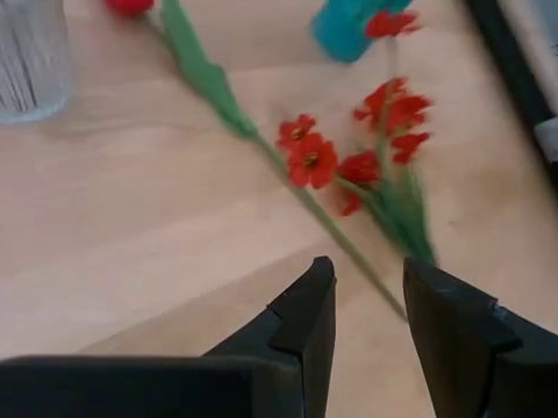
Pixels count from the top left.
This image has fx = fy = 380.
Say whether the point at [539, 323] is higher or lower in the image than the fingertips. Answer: Lower.
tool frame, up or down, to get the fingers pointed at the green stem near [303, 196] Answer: Down.
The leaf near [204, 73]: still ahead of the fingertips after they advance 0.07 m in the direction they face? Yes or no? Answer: Yes.
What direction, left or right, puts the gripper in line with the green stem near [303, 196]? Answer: Left.
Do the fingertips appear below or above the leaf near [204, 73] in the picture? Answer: Below.
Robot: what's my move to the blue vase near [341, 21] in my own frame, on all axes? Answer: Left 0.004 m; up 0.098 m; forward 0.241 m.
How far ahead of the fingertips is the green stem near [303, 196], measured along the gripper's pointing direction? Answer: 0.170 m.
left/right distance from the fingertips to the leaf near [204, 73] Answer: Left 0.095 m.
